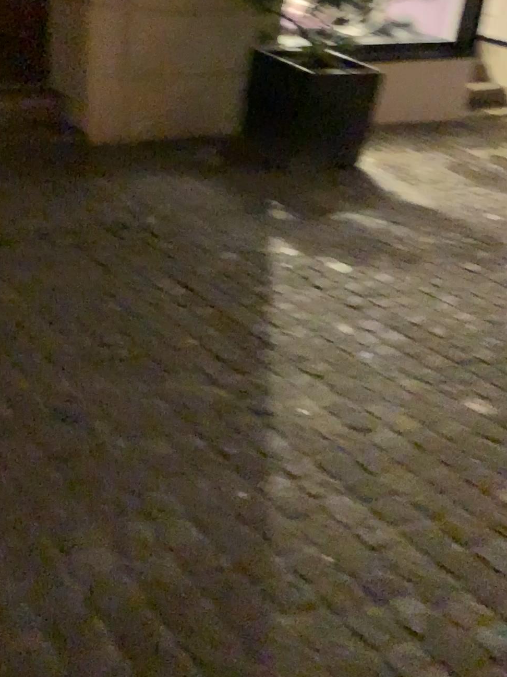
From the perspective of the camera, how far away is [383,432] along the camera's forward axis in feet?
8.00

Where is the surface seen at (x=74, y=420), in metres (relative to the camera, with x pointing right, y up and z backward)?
(-0.50, -0.23, -2.33)

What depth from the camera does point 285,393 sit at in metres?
2.59

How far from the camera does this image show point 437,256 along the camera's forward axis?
3.98 meters

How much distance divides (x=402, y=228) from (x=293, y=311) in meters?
1.37

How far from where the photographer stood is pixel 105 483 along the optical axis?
2083mm

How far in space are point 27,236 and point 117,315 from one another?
0.87 m

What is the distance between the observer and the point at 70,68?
4.84 meters

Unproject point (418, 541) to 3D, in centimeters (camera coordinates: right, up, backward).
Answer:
(39, -47, -200)

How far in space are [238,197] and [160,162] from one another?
0.70 m

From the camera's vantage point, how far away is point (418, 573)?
190 cm

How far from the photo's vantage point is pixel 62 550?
1.85 metres

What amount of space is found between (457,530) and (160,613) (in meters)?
0.77

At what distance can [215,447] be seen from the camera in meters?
2.28

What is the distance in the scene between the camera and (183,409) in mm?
2446

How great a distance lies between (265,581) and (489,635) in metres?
0.46

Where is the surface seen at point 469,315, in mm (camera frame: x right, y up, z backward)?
(855, 95, -3343)

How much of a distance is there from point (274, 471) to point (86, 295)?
1.24m
